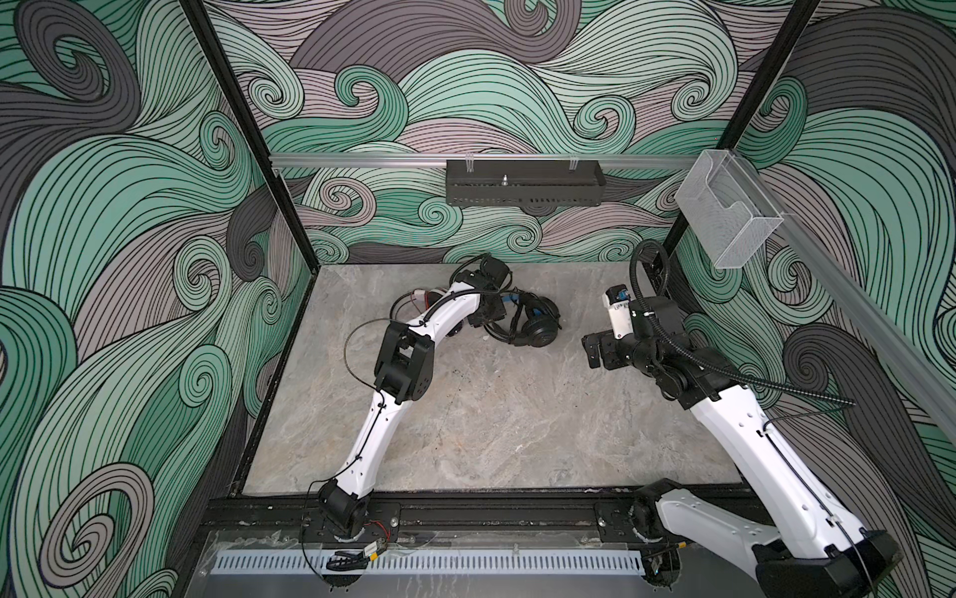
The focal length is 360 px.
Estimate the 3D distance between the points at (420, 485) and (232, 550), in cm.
38.2
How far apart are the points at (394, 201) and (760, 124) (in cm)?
96.2
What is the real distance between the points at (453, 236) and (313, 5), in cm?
66.5
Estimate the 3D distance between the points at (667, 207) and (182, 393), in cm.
133.6
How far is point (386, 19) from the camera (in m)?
0.76
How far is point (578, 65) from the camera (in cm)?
83.2
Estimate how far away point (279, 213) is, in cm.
108.1
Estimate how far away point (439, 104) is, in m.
0.89
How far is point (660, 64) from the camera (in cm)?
82.9
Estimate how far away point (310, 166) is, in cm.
101.8
